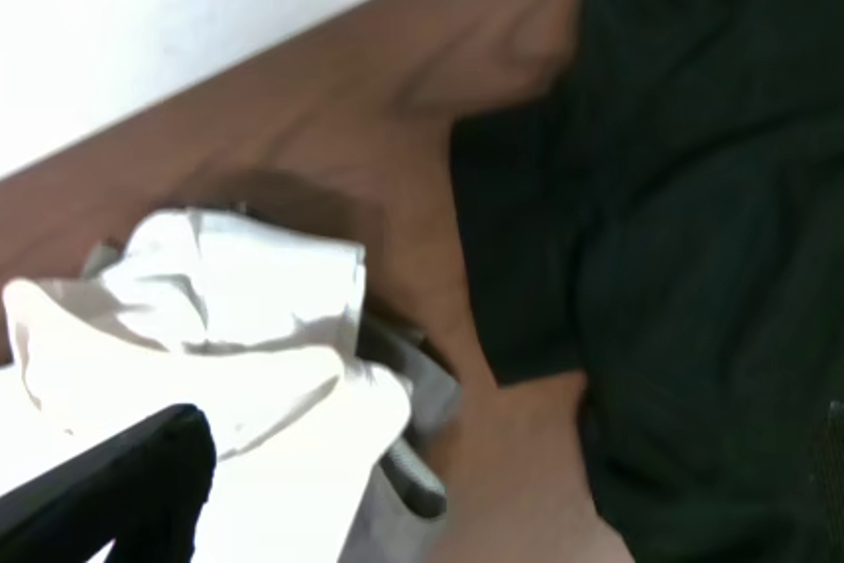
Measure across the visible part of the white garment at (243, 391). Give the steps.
Actual size ~ 19.4 cm
Edge pixels: (17, 359), (408, 415)
Size in the image = sqrt((408 - 17)**2 + (415 - 359)**2) = 395 px
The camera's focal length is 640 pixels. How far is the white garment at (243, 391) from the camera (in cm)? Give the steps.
Distance from the camera = focal length * actual size / size in the image = 640 * 19.4 / 395 = 31.4 cm
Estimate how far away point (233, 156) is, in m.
0.495
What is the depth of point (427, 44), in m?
0.509
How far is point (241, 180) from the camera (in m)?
0.488
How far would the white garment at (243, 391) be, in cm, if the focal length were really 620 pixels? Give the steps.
Distance from the camera = focal length * actual size / size in the image = 620 * 19.4 / 395 = 30.5 cm
